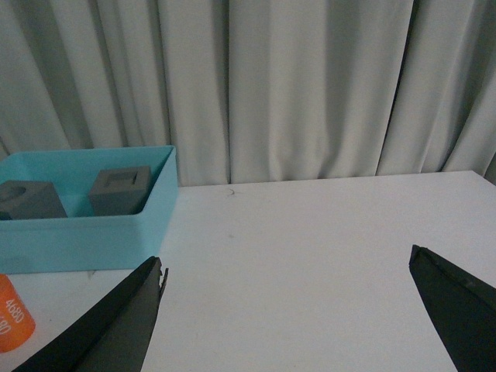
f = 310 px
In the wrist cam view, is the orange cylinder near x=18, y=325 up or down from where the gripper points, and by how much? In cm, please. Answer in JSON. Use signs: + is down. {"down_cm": 24.2}
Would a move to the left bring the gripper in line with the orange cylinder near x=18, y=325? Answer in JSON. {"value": true}
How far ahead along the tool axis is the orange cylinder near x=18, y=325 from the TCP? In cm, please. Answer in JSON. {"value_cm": 15.0}
